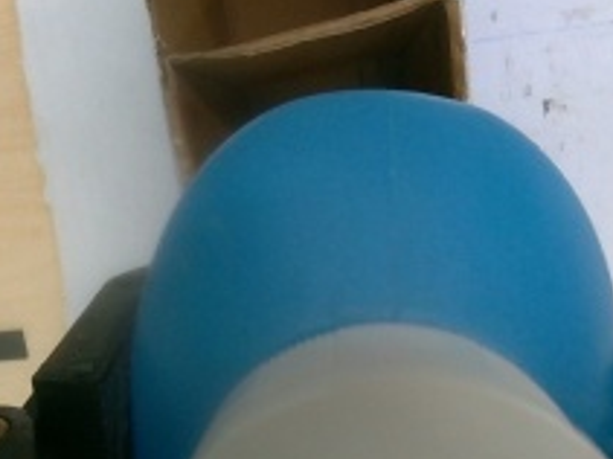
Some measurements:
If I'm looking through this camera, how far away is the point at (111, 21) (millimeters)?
Around 381 millimeters.
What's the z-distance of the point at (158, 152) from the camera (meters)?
Maybe 0.388 meters.
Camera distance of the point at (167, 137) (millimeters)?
386 millimeters from the camera.
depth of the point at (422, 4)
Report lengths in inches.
Roughly 8.2 inches from the viewpoint.
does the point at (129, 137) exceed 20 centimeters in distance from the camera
yes
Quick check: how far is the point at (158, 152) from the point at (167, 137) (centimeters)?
Just about 1.0 centimeters.
